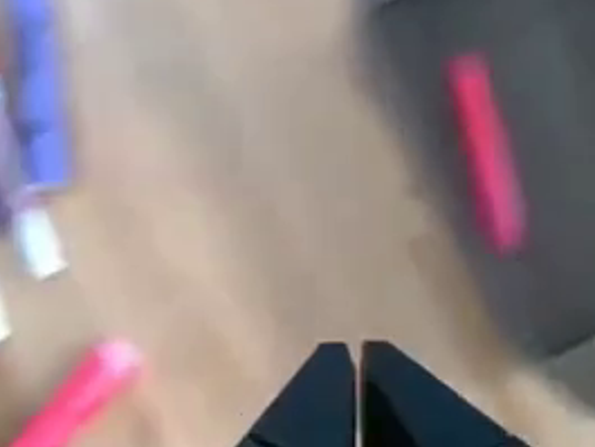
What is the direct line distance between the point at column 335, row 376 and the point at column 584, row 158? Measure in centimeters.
26.7
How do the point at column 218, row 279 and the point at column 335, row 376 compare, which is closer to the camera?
point at column 335, row 376
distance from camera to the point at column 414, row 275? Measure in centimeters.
31.8
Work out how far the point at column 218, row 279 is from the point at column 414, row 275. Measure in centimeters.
8.5
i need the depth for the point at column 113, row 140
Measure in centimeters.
31.8
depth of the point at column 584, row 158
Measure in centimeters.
32.2
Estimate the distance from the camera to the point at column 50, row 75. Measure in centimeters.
30.7
